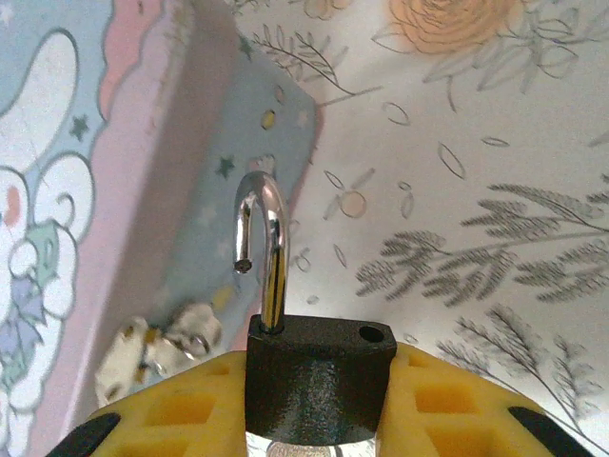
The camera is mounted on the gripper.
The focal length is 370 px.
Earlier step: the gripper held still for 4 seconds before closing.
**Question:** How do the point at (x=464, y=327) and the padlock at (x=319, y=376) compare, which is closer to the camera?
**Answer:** the padlock at (x=319, y=376)

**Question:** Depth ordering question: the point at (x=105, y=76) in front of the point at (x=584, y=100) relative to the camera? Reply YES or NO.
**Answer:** YES

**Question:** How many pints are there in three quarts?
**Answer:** There are six pints in three quarts.

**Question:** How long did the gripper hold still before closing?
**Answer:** It held still for 4 seconds.

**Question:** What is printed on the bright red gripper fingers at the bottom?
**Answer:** The gripper fingers are yellow, not red.

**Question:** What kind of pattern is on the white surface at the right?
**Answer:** Flowers and leafy sprigs

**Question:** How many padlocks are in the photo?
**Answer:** One

